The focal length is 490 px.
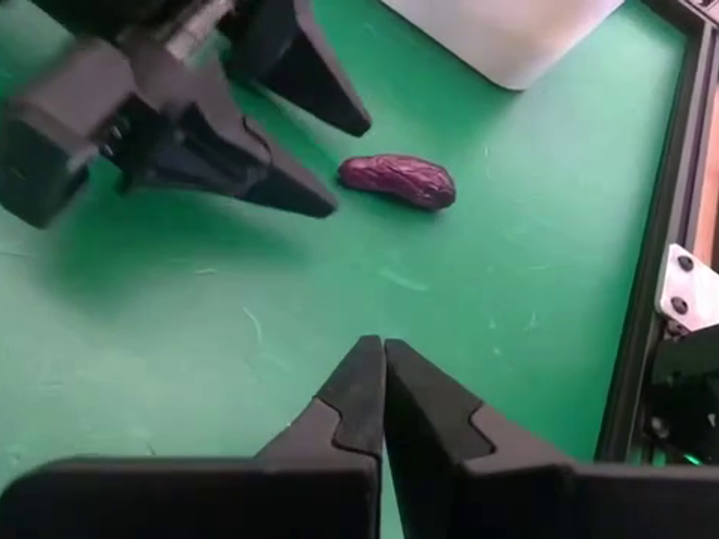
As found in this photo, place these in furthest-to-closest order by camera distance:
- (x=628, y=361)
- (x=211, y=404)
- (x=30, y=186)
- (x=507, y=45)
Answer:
(x=507, y=45)
(x=628, y=361)
(x=211, y=404)
(x=30, y=186)

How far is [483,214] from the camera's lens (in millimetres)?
263

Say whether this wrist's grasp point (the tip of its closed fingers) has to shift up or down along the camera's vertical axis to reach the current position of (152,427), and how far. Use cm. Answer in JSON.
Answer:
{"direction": "down", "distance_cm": 3.5}

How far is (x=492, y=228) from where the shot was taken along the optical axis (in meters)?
0.26

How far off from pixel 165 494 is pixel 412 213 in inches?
8.62

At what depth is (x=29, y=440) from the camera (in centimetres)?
14.7

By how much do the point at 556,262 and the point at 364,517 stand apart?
25.6 cm

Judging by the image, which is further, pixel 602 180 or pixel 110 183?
pixel 602 180

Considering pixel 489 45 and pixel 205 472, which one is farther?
pixel 489 45

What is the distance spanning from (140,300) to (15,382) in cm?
4.7

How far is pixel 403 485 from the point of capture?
83mm

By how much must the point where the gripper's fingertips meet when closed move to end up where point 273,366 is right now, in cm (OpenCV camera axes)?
(-4.0, 1.9, 7.7)

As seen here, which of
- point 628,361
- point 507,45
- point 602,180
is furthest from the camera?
point 602,180

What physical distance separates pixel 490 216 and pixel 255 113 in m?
0.13

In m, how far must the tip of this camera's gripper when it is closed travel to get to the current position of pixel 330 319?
0.10

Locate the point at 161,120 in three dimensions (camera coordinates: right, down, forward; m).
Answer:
(-0.065, -0.048, 0.155)

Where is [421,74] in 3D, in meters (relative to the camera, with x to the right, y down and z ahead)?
(0.037, -0.117, 0.292)

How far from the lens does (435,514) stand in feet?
0.22

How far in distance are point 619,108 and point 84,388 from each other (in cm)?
38.0

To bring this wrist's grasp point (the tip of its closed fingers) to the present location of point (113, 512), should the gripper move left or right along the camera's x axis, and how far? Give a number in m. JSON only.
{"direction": "left", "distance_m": 0.024}

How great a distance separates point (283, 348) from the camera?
191 mm

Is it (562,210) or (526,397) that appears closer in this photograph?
(526,397)

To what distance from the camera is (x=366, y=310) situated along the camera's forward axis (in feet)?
0.70

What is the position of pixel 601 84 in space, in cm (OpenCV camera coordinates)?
(17.9, -13.7, 36.4)

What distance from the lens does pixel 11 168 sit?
12.2 cm

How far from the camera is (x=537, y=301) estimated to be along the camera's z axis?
251 millimetres
